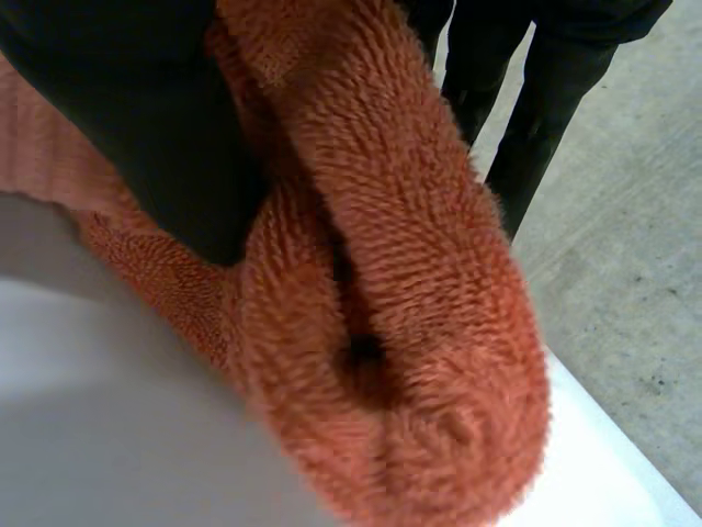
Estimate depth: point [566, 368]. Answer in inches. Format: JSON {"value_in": 23.8}
